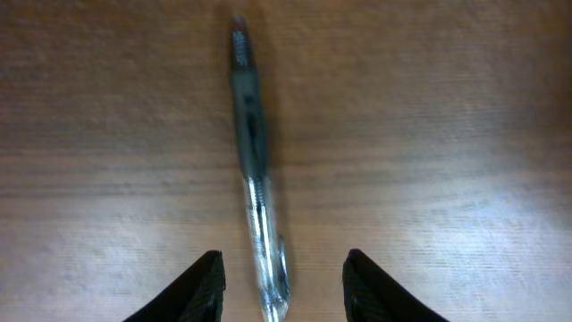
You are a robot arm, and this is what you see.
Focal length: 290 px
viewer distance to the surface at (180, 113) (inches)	4.4
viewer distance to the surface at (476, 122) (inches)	4.4
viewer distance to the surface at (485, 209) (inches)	4.9
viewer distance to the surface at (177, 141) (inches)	4.6
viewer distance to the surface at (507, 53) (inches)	4.0
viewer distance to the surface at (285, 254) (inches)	5.3
